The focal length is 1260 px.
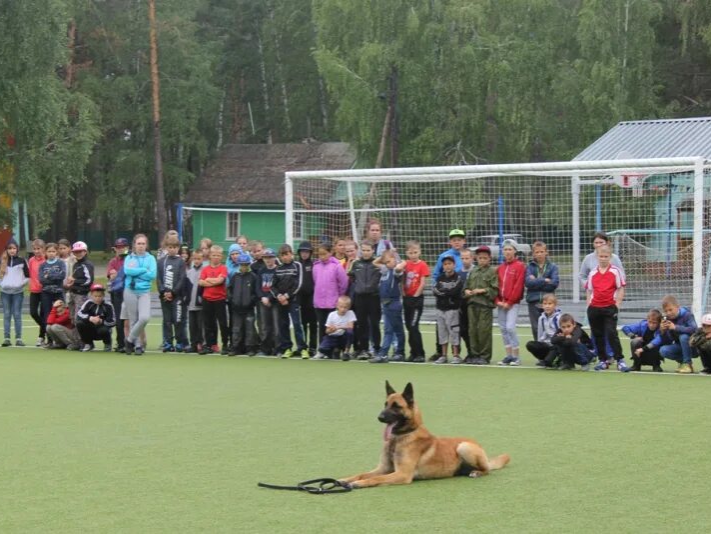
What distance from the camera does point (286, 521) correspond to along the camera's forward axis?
7093 mm

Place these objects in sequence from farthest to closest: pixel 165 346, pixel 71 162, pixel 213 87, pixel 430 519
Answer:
pixel 213 87 → pixel 71 162 → pixel 165 346 → pixel 430 519

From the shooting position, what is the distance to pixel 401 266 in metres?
17.1

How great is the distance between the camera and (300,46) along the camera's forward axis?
63000 millimetres

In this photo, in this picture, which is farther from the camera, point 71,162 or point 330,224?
point 71,162

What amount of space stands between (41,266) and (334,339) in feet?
16.7

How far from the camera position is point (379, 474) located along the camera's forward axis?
825 centimetres

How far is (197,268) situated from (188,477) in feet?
35.1

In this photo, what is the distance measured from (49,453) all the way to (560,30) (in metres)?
40.5

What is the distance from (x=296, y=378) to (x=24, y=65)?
79.5ft

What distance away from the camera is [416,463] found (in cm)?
823

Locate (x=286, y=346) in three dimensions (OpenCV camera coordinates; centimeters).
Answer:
(-100, 114, 1813)

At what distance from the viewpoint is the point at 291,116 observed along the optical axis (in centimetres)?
6534

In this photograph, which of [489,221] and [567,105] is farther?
[567,105]

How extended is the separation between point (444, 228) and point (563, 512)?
18.9 m

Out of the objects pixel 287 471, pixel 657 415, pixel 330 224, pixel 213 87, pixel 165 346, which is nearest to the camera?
pixel 287 471

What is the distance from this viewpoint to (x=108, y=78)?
2213 inches

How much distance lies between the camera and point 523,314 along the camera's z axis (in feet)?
82.6

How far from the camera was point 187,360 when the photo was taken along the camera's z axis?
1745 centimetres

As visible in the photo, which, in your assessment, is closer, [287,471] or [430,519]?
[430,519]

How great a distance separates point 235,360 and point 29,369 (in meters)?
2.89

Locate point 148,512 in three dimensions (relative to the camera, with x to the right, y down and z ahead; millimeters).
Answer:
(-1211, 1433, 7348)

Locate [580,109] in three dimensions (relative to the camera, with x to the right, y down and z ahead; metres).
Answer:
(8.02, -5.60, 44.99)
